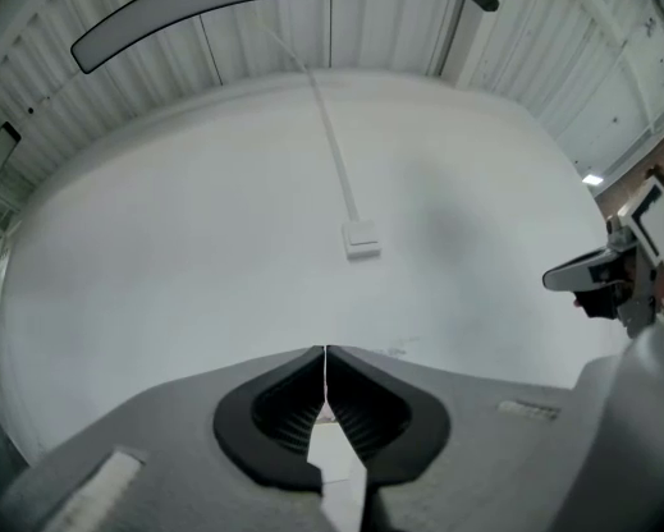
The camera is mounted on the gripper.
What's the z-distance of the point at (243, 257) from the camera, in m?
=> It's roughly 0.494 meters from the lens.
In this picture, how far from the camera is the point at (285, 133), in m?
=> That's 0.662 meters.
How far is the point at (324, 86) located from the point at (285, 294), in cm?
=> It's about 112.2 centimeters.
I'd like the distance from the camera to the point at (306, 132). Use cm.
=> I'd estimate 66.3 centimeters.
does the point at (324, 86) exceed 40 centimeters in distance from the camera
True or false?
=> true
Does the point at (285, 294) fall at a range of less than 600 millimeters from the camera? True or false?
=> true
